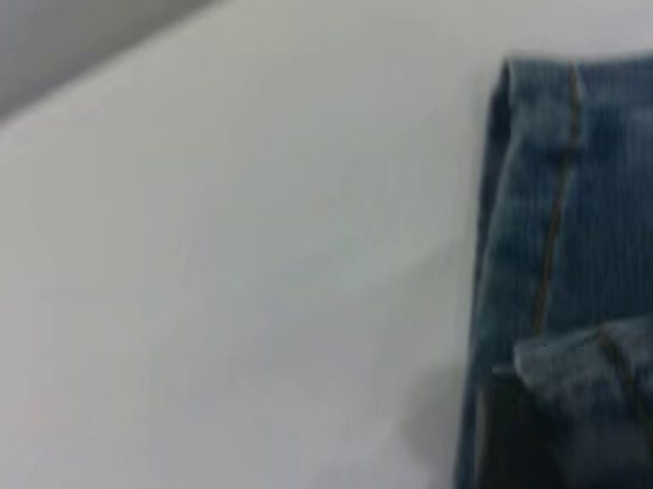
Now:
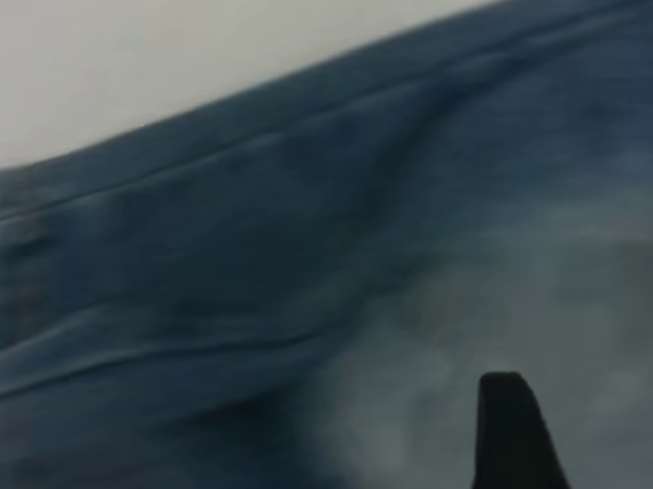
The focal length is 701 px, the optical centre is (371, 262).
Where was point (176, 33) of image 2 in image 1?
out of view
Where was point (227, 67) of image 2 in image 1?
out of view
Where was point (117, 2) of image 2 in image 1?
out of view
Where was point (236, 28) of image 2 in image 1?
out of view
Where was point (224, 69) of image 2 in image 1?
out of view
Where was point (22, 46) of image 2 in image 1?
out of view
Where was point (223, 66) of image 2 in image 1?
out of view
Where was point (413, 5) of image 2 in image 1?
out of view
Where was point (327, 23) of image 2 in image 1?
out of view
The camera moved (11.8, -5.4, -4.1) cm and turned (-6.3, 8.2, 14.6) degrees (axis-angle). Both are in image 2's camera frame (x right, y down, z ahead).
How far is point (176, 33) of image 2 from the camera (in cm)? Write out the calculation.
In image 1: out of view, so can't triangulate
Estimated depth ≈ 23.7 cm
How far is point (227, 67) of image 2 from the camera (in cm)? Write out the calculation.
In image 1: out of view, so can't triangulate
Estimated depth ≈ 23.6 cm
